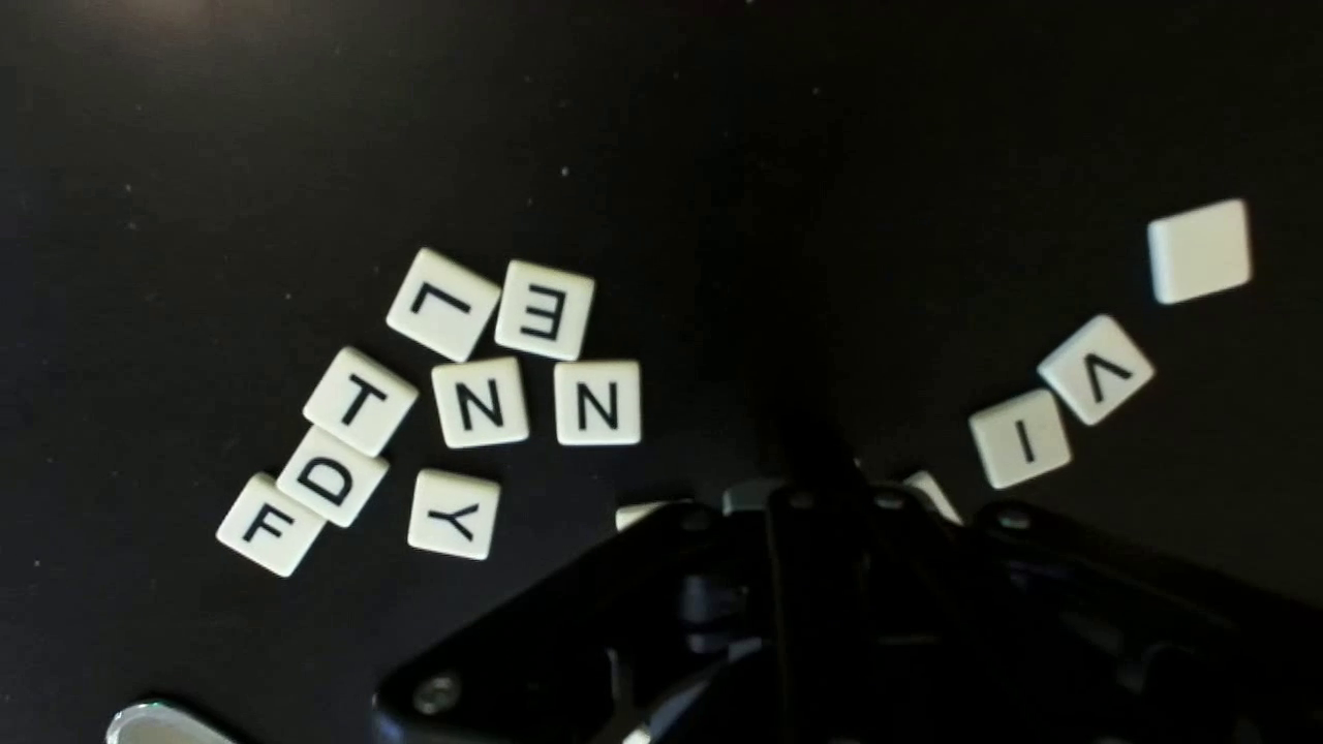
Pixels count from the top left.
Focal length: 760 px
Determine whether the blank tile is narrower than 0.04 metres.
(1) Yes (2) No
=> (1) Yes
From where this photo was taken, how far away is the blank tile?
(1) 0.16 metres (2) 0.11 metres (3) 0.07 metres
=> (1) 0.16 metres
